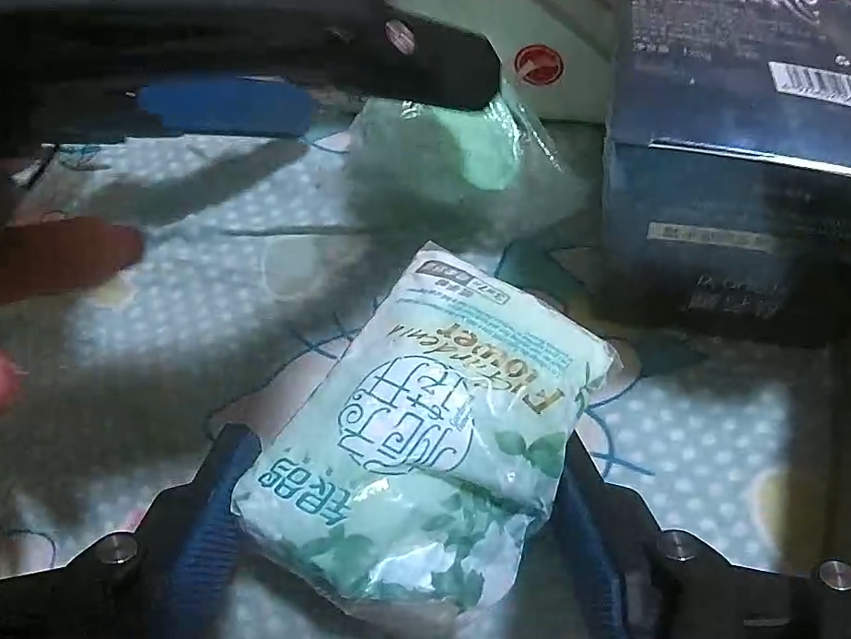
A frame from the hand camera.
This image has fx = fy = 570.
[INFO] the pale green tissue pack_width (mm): 49
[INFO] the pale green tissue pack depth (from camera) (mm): 91
